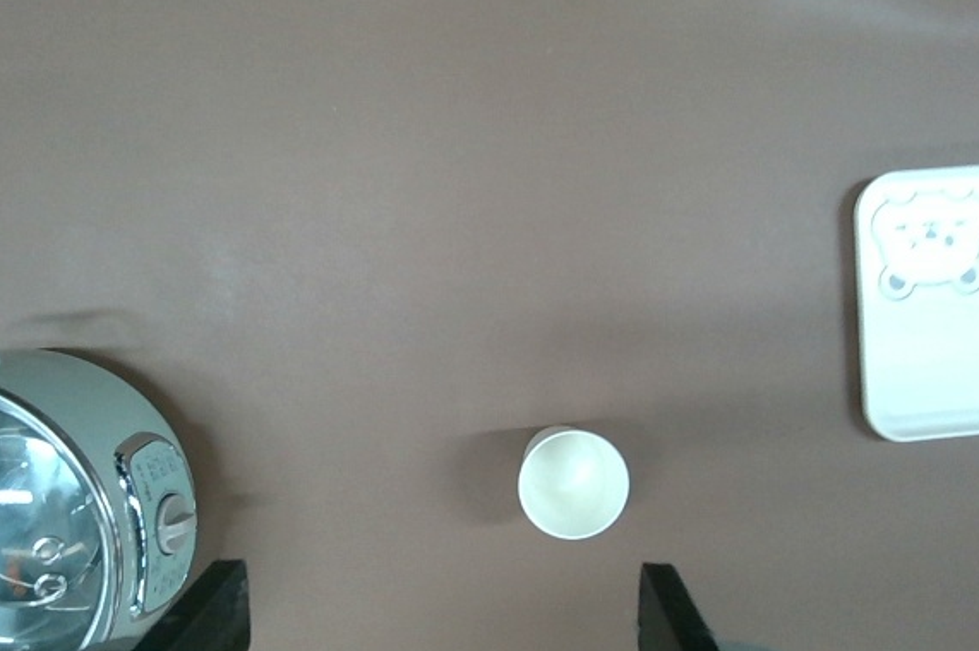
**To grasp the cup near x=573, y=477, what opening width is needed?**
77 millimetres

